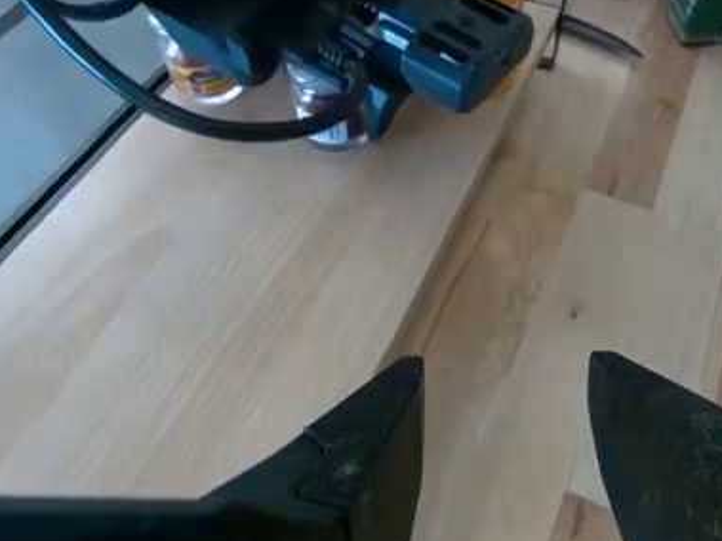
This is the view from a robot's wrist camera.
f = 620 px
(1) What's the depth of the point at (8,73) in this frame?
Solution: 178.4 cm.
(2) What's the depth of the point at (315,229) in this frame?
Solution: 31.9 cm.
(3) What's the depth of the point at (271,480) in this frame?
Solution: 6.4 cm.
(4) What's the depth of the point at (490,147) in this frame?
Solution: 34.0 cm.
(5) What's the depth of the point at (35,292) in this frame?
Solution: 31.4 cm.
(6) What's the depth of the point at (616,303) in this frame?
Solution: 32.6 cm.
